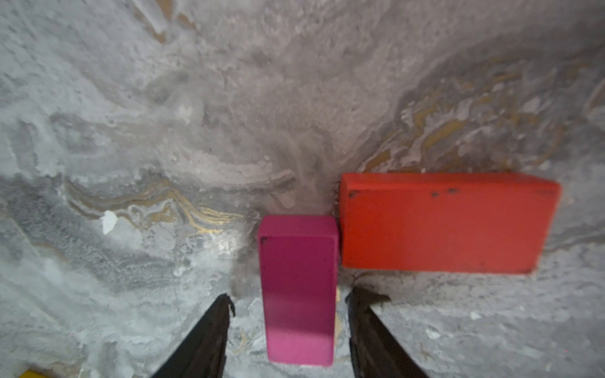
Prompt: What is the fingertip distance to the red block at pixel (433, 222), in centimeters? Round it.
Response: 7 centimeters

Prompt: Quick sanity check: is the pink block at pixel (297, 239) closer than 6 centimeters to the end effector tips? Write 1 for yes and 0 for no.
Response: 1

